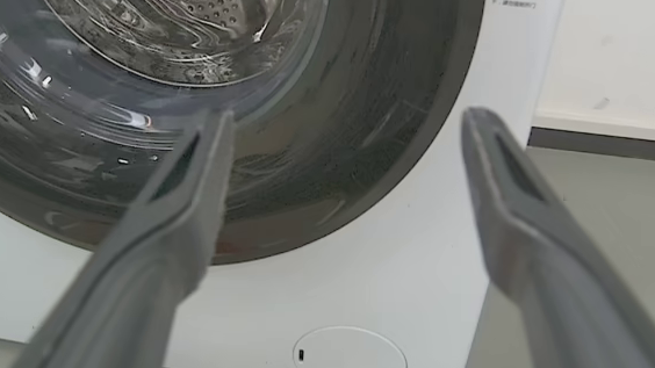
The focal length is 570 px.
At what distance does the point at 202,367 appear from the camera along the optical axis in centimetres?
65.2

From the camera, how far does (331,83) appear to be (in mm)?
399

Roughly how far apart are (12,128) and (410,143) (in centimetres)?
32.0

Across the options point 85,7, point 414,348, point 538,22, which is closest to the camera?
point 538,22

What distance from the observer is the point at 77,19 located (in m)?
0.469

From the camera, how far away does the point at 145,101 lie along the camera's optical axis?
476 mm

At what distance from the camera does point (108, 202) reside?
18.74 inches

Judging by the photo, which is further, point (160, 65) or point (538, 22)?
point (160, 65)

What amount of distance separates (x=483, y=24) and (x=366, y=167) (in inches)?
5.05

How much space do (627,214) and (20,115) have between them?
35.32 inches

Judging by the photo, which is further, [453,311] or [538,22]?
[453,311]

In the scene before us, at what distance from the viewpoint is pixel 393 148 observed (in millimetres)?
400

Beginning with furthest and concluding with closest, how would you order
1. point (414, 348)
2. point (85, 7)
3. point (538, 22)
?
point (414, 348) > point (85, 7) > point (538, 22)

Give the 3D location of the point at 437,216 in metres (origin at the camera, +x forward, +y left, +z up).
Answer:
(0.475, -0.088, -0.025)

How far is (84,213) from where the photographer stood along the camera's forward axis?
0.484 m

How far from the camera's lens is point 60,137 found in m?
0.468

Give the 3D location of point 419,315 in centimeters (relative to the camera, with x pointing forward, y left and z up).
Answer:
(54.9, -8.4, -11.7)

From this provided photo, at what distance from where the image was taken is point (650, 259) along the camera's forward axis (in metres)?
0.872

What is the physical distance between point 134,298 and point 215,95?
0.394 meters

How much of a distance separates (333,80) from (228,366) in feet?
1.231

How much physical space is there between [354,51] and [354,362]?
346mm

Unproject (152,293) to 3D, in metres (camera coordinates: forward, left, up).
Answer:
(0.087, 0.025, -0.015)
